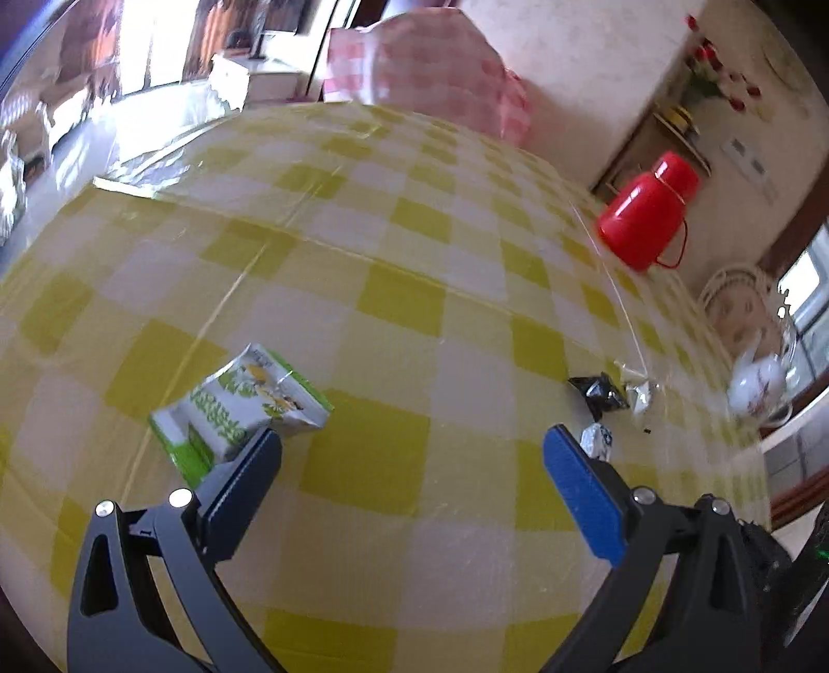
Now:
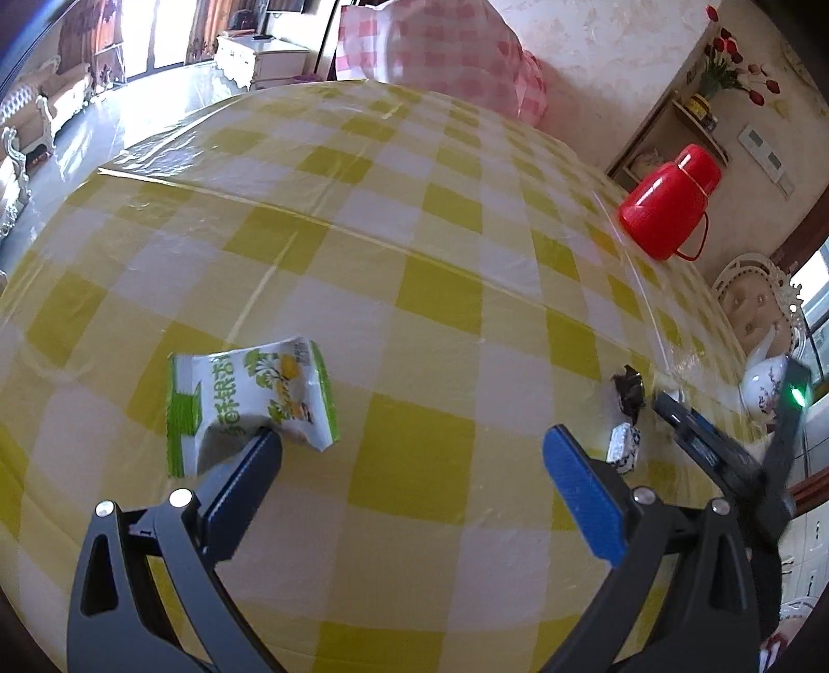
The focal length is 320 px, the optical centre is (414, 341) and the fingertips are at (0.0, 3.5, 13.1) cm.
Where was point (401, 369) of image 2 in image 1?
[359, 368]
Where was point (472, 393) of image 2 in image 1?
[429, 391]
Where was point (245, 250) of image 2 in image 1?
[220, 258]
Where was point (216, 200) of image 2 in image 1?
[197, 213]
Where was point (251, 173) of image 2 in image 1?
[231, 189]
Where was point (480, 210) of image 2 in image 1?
[450, 223]
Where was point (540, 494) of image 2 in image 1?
[501, 491]
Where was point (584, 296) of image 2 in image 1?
[554, 303]
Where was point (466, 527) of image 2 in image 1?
[418, 521]
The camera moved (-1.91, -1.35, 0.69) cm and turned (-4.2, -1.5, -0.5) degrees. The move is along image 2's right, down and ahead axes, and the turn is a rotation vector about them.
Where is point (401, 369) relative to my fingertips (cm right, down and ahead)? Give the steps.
Same point in image 1: (359, 368)
Lens distortion: small
Corrected for the turn = (359, 368) rotated by (4.2, 1.5, 0.5) degrees = (368, 344)
Disparity in x = 368 - 401 = -33 px
Pixels from centre = 368 - 414 = -46 px
Depth = (focal length * move right - pixels from centre * move ahead) / disparity = (320 * (-1.91) - (-46) * 0.69) / (-33) = (-611.2 - (-31.74)) / (-33) = -579.46 / (-33) = 17.6 cm
Right of the camera = (x - centre x) * depth / focal length = (401 - 414) * 17.6 / 320 = -0.7 cm
Down from the camera = (y - centre y) * depth / focal length = (369 - 341) * 17.6 / 320 = 1.5 cm
From the fingertips = (right, down, depth) - fingertips = (-0.7, 1.5, 17.6) - (0.0, 3.5, 13.1) = (-0.7, -2.0, 4.5) cm
Is that point where the fingertips would close? no
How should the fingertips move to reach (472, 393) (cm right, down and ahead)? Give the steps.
Same point in image 1: (429, 391)
Lens distortion: small
Corrected for the turn = (429, 391) rotated by (4.2, 1.5, 0.5) degrees = (437, 367)
Disparity in x = 437 - 472 = -35 px
Pixels from centre = 437 - 414 = 23 px
Depth = (focal length * move right - pixels from centre * move ahead) / disparity = (320 * (-1.91) - 23 * 0.69) / (-35) = (-611.2 - 15.87) / (-35) = -627.07 / (-35) = 17.9 cm
Right of the camera = (x - centre x) * depth / focal length = (472 - 414) * 17.9 / 320 = 3.2 cm
Down from the camera = (y - centre y) * depth / focal length = (393 - 341) * 17.9 / 320 = 2.9 cm
From the fingertips = (right, down, depth) - fingertips = (3.2, 2.9, 17.9) - (0.0, 3.5, 13.1) = (3.2, -0.6, 4.8) cm
Is that point where the fingertips would close? no
